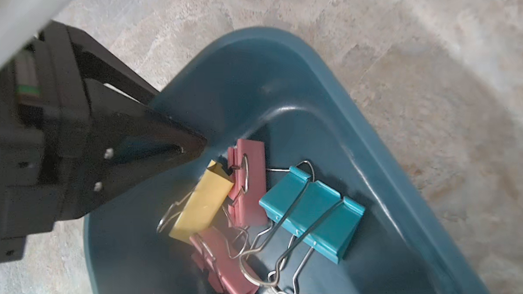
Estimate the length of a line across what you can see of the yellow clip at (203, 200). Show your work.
Physical size: about 5.4 cm
Endpoints: (171, 237), (227, 174)
Size in the image = sqrt((227 - 171)^2 + (237 - 174)^2) = 84 px
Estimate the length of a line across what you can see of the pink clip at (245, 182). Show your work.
Physical size: about 2.0 cm
Endpoints: (234, 183), (266, 182)
Size in the image = sqrt((266 - 234)^2 + (183 - 182)^2) = 32 px
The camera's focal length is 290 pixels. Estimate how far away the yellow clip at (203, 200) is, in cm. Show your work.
Depth = focal length * physical size / size in the image = 290 * 5.4 / 84 = 18.6 cm
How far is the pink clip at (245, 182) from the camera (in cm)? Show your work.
Depth = focal length * physical size / size in the image = 290 * 2.0 / 32 = 18.1 cm
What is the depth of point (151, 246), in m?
0.193
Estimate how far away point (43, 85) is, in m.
0.108
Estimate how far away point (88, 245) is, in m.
0.169
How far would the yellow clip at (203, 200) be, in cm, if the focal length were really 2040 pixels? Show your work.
Depth = focal length * physical size / size in the image = 2040 * 5.4 / 84 = 131.1 cm
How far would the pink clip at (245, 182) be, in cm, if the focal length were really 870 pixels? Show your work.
Depth = focal length * physical size / size in the image = 870 * 2.0 / 32 = 54.4 cm
